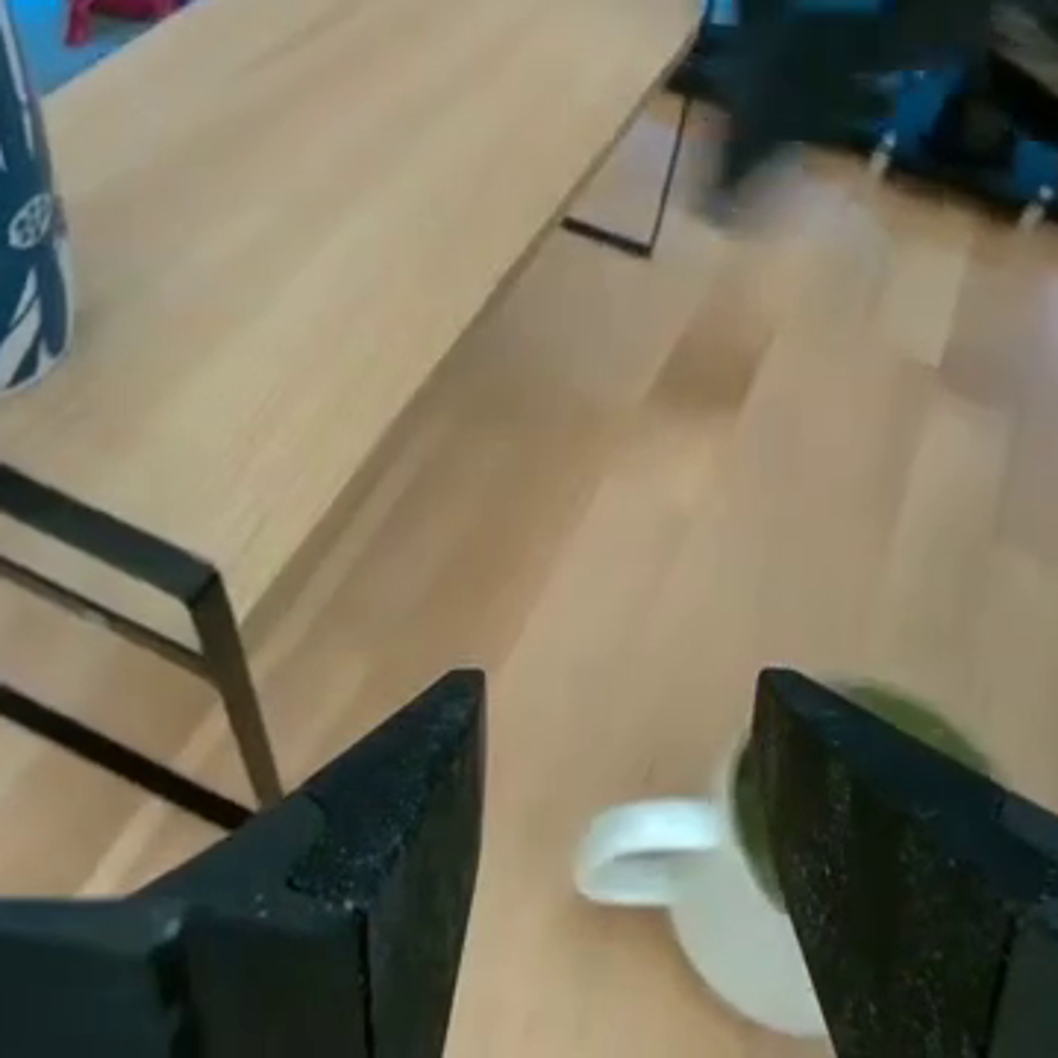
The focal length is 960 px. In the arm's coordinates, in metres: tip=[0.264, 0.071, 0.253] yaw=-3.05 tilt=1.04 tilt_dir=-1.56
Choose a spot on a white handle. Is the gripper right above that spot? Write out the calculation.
White handle: at (648, 833)
Spot straight below the gripper: below the picture
Error right in the picture ≈ 0.050 m
Error up in the picture ≈ 0.061 m
Picture right, in the arm's axes = (cos(yaw), sin(yaw)) = (cos(-3.05), sin(-3.05)) = (-0.996, -0.091)
Picture up, in the arm's axes = (-sin(yaw), cos(yaw)) = (0.091, -0.996)
Move = error right × picture right + error up × picture up = 0.050 × (-0.996, -0.091) + 0.061 × (0.091, -0.996) = (-0.044, -0.065) m
Target = tip + move = (0.264, 0.071) + (-0.044, -0.065) = (0.220, 0.006) m
Distance to move = √((-0.044)² + (-0.065)²) = 0.078 m
Lined up (within 0.02 m)? 0.078 ≥ 0.02, so no
